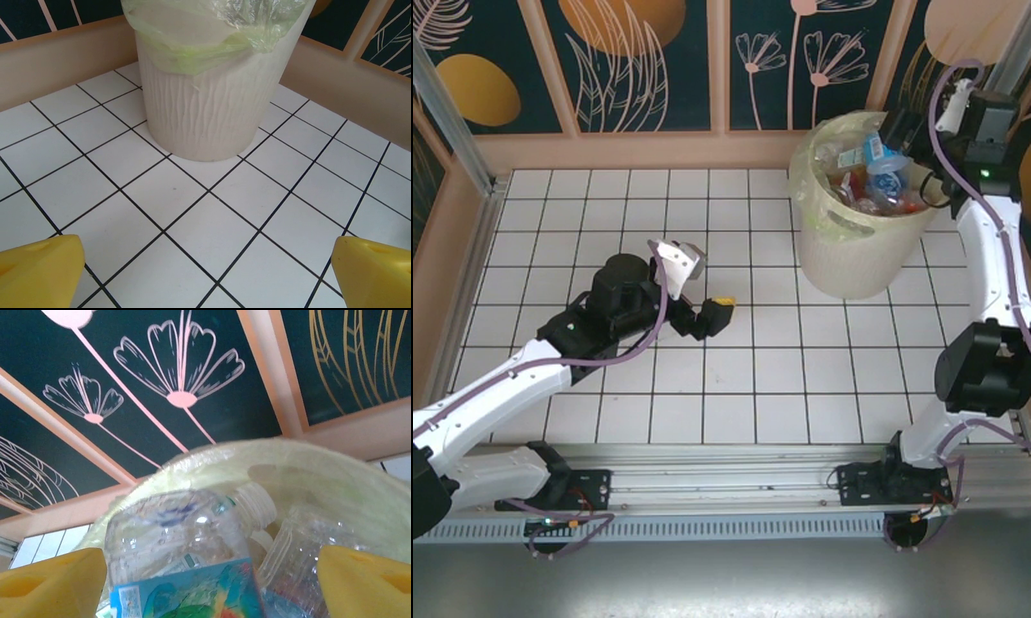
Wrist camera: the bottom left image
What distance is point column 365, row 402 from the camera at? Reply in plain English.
Roughly 0.37 meters from the viewpoint.
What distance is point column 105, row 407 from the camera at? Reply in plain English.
Roughly 0.39 meters from the viewpoint.
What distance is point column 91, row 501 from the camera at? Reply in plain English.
Roughly 0.62 meters from the viewpoint.
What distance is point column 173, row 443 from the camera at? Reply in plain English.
Roughly 0.45 meters from the viewpoint.
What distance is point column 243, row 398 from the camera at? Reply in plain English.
Roughly 0.37 meters from the viewpoint.
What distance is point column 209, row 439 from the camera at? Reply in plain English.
Roughly 0.44 meters from the viewpoint.
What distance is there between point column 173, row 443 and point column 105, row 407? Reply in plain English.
About 0.12 meters apart.
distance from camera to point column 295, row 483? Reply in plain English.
Somewhere near 0.22 meters.
